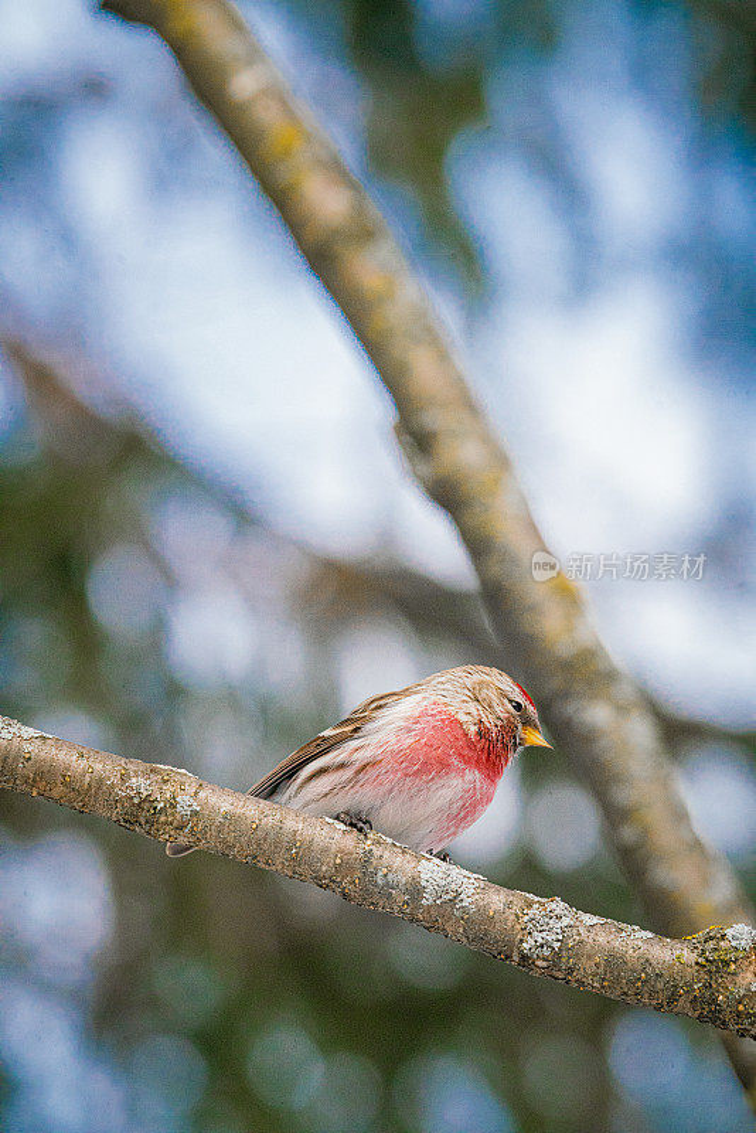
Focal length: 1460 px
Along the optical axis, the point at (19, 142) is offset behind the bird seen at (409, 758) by 13 centimetres.
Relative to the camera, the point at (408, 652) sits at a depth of 49 centimetres.
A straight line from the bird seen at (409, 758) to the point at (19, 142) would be 30 centimetres long.
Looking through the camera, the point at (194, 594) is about 52 centimetres away.
